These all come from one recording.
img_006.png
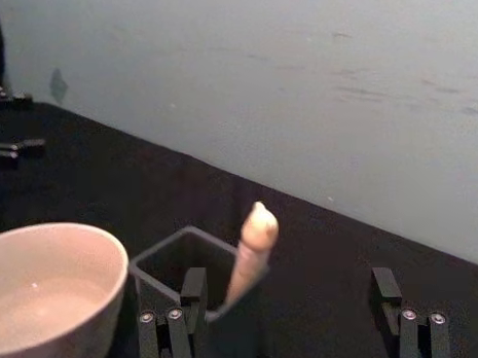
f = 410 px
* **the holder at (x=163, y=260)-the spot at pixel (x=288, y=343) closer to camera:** the holder at (x=163, y=260)
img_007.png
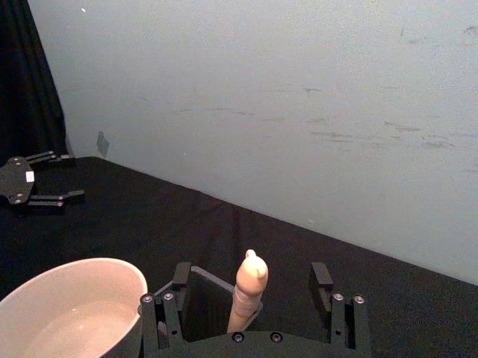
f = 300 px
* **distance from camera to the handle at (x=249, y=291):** 16.2 cm
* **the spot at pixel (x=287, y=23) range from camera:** 39.6 cm
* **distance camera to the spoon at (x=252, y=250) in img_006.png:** 21.1 cm
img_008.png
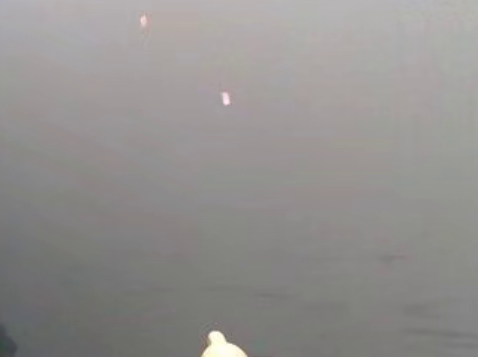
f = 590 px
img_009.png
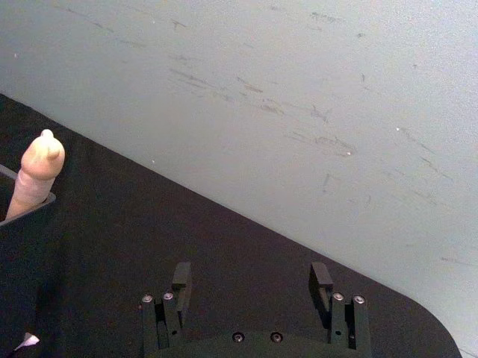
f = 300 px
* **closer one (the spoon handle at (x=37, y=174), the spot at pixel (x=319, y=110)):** the spoon handle at (x=37, y=174)
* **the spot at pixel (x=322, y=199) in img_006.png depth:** 53.5 cm
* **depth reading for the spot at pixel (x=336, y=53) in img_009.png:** 34.7 cm
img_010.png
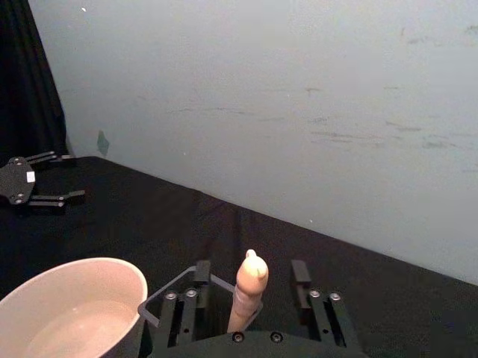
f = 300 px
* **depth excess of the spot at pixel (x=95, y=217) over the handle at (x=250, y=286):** 36.8 cm
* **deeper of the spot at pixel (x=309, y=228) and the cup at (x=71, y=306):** the spot at pixel (x=309, y=228)
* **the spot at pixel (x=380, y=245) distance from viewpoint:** 42.2 cm
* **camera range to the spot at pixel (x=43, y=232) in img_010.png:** 49.6 cm
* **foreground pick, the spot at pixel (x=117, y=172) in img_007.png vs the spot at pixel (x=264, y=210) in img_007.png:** the spot at pixel (x=264, y=210) in img_007.png
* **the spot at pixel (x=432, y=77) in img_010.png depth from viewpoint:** 31.9 cm
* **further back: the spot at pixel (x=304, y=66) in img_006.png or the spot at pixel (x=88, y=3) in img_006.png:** the spot at pixel (x=88, y=3) in img_006.png
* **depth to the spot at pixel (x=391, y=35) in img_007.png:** 32.9 cm
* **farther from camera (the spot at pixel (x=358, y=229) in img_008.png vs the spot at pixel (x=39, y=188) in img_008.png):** the spot at pixel (x=39, y=188) in img_008.png
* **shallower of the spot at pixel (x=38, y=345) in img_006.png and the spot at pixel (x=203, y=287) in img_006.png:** the spot at pixel (x=203, y=287) in img_006.png
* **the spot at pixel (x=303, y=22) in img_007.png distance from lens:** 38.2 cm
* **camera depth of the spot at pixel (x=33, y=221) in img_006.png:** 48.8 cm
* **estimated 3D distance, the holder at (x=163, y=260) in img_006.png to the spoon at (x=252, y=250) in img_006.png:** 6.6 cm
